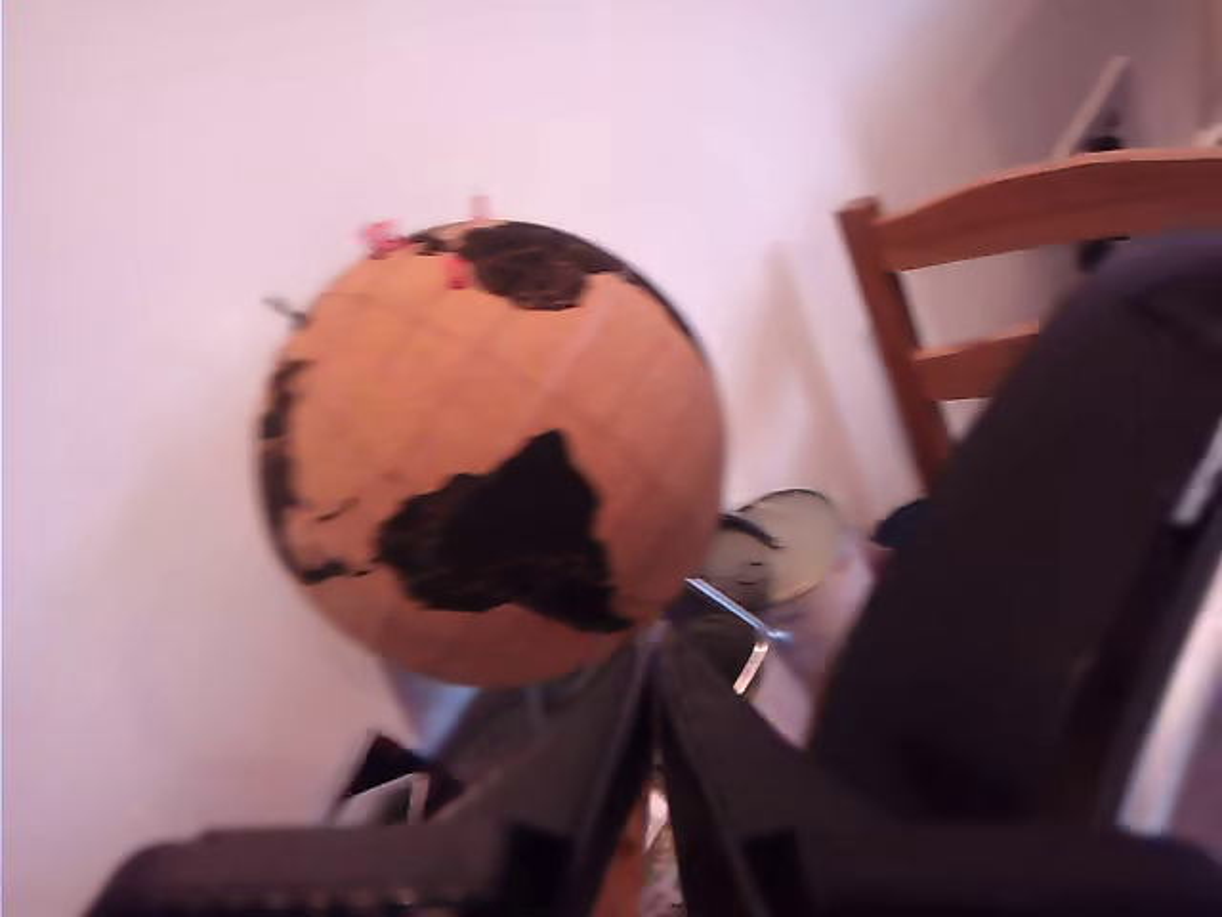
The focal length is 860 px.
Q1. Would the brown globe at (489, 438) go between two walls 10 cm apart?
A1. nope

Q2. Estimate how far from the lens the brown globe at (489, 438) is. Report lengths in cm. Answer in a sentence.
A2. It's about 37.3 cm away.

